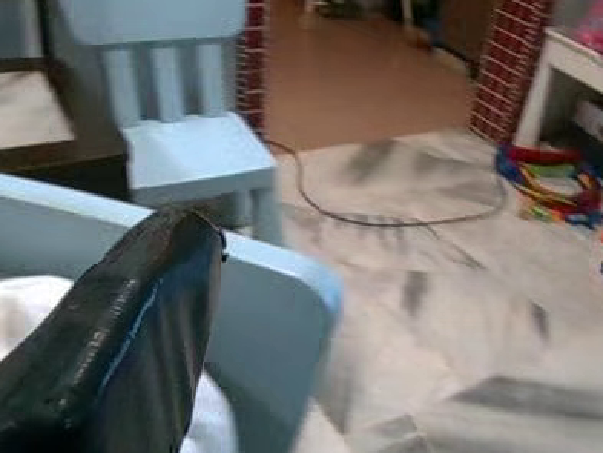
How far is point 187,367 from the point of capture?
0.088 m

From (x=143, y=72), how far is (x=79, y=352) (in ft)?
4.386

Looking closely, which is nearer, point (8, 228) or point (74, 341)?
point (74, 341)

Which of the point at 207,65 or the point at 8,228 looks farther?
the point at 207,65

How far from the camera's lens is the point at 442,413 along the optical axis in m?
1.128

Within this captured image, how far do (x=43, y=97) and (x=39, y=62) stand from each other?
0.147 m

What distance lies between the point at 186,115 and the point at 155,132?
0.098m

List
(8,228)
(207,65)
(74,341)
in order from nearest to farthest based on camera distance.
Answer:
(74,341)
(8,228)
(207,65)

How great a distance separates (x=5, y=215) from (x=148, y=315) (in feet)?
1.384

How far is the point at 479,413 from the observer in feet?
3.708

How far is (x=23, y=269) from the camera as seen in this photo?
0.465 meters

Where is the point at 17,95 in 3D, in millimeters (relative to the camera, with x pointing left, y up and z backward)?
(460, 213, -1060)

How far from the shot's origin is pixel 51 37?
3.870 ft

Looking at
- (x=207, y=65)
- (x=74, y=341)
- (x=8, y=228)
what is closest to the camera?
(x=74, y=341)

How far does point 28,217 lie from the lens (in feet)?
1.460

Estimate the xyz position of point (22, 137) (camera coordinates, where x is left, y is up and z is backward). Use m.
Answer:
(0.411, 0.132, -0.960)

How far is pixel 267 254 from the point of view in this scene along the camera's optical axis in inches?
16.33

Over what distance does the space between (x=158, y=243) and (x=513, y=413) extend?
1183mm

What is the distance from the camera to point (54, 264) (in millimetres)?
454

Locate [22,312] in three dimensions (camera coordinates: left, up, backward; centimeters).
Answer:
(15.4, -4.8, -35.8)

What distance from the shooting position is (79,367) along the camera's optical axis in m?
0.063

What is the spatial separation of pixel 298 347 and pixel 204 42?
1.045 metres
